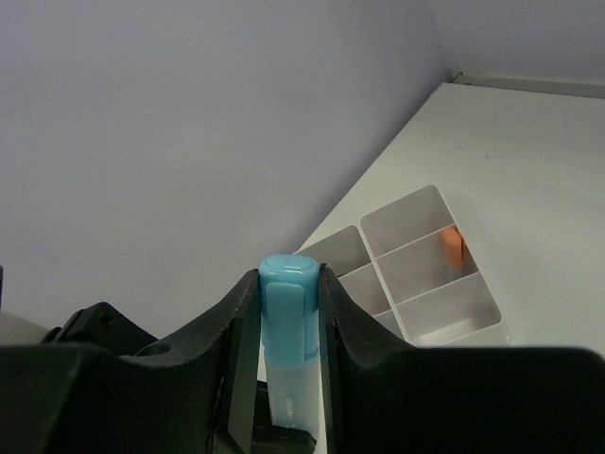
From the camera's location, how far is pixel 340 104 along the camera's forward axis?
24.18 inches

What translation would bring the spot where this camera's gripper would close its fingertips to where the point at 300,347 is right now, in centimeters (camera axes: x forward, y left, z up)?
(0.1, -0.4, -2.8)

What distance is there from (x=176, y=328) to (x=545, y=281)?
20.77 inches

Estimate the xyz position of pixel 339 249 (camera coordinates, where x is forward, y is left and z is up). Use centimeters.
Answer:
(45.2, -4.3, -2.3)

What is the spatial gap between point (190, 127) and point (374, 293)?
323mm

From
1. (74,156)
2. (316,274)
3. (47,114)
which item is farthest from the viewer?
(74,156)

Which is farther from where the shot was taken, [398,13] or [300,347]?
[398,13]

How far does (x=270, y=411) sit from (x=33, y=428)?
0.164m

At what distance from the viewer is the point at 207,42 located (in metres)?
0.471

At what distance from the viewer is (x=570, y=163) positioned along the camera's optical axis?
47.4cm

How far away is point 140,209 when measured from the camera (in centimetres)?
50.5

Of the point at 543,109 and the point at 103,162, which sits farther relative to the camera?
the point at 543,109

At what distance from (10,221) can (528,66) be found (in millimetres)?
761

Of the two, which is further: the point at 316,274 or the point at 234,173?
the point at 234,173

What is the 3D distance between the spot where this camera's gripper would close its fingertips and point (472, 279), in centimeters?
28.3

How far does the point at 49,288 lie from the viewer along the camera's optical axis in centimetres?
48.0

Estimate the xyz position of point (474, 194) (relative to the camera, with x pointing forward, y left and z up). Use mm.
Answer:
(526, -240, 50)

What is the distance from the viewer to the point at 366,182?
656mm

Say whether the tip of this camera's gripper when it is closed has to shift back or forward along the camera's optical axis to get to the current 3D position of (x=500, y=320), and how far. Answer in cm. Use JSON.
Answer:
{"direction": "forward", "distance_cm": 20.5}

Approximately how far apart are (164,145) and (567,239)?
50.6cm

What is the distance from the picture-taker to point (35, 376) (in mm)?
32

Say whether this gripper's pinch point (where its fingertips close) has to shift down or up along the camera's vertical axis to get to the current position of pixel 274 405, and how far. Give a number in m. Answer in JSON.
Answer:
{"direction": "down", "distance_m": 0.063}

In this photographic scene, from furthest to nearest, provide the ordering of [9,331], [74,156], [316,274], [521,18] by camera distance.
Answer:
[521,18] > [9,331] > [74,156] > [316,274]

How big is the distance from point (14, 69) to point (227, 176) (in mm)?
267

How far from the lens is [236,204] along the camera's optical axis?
58.1 centimetres

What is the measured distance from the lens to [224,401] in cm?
7.5

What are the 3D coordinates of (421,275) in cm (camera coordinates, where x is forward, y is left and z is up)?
(44.2, -13.8, -5.4)
